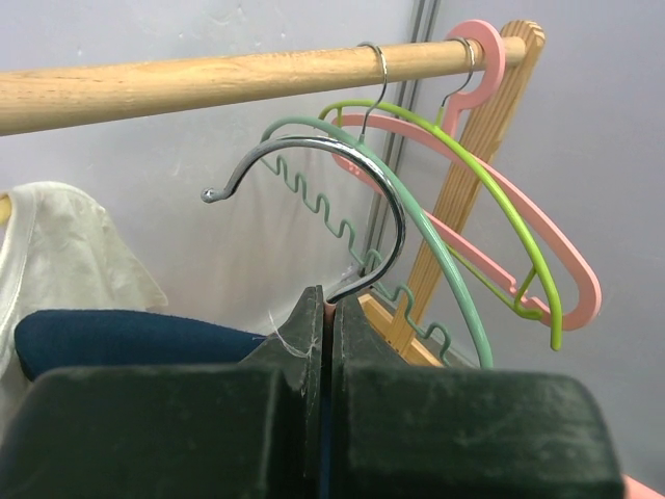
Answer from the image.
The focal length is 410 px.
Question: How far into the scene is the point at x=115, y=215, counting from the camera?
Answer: about 47.9cm

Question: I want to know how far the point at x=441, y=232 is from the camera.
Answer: about 48.4cm

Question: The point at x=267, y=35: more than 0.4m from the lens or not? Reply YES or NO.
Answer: YES

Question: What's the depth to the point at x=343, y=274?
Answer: about 94.8cm

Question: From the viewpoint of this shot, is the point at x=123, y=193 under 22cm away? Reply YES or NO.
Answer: NO

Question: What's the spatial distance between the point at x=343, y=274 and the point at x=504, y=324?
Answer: about 36.1cm

